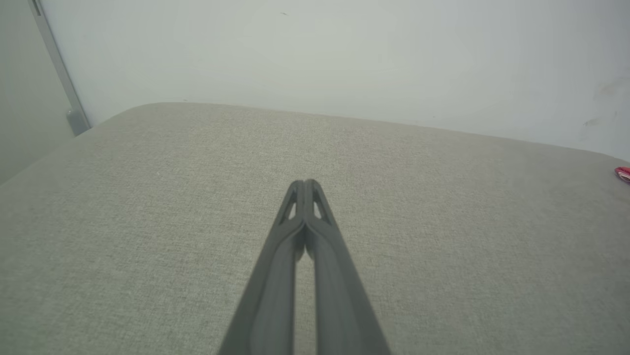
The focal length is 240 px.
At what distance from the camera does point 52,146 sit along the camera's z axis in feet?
2.11

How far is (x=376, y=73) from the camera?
0.60 meters

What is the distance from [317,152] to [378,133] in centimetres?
14.2

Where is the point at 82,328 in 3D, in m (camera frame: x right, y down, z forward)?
(-0.164, 0.112, 0.157)

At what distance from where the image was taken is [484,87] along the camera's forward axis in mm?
599

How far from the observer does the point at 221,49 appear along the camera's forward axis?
590mm

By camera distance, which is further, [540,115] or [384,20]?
[540,115]

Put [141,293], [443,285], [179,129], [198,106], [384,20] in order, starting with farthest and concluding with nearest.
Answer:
[384,20] → [198,106] → [179,129] → [443,285] → [141,293]

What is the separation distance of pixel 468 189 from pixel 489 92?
446 mm

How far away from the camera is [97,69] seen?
641mm

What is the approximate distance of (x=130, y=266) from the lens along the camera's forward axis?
0.19m

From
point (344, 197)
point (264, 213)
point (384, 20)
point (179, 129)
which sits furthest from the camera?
point (384, 20)

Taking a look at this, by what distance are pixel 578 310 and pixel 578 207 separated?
17.1 cm

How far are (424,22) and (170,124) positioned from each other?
563 mm

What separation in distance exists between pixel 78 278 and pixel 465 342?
1.005 feet

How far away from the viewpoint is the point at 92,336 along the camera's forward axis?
155 mm

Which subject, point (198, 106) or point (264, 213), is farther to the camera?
point (198, 106)

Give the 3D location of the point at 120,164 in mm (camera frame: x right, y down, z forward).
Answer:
(-245, -6, 294)

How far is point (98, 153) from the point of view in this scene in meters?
0.32

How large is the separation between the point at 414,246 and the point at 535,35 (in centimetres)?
63.2

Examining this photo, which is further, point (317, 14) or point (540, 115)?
point (540, 115)

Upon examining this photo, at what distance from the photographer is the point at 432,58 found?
0.57m

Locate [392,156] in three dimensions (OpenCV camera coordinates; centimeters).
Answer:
(11.4, -2.0, 35.7)
